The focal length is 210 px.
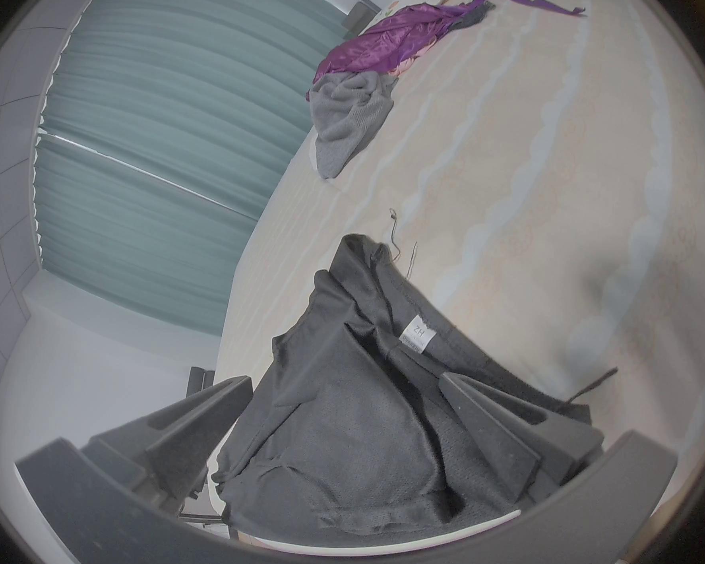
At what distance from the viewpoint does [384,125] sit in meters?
0.259

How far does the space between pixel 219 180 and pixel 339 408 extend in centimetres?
170.2

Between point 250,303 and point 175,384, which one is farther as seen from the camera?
point 175,384

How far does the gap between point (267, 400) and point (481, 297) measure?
27.1 centimetres

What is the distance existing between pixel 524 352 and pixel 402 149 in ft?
0.724

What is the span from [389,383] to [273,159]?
162.1 centimetres

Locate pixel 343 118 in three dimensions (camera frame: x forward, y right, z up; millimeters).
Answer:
(274, -11, 260)

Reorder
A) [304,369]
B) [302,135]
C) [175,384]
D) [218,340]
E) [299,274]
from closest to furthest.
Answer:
1. [304,369]
2. [299,274]
3. [302,135]
4. [175,384]
5. [218,340]

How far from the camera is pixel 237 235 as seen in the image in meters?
1.566

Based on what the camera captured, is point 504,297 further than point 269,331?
No

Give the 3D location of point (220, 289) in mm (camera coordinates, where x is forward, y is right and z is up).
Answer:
(1845, -1327, -82)

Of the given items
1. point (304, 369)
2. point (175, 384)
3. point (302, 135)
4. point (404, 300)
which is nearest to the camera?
point (404, 300)

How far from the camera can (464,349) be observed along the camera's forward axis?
0.327 ft

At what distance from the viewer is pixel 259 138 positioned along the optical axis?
1.169 metres

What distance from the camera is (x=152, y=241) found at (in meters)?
1.308

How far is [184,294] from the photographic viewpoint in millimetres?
1736

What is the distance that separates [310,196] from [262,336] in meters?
0.304

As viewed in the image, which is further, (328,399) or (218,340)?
(218,340)

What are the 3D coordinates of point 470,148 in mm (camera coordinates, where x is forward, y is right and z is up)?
(133, 95, 105)

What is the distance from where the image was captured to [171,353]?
1.673m

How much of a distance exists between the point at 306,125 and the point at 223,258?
4.305ft

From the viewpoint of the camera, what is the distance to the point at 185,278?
1637 millimetres

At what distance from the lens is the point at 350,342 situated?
146 millimetres
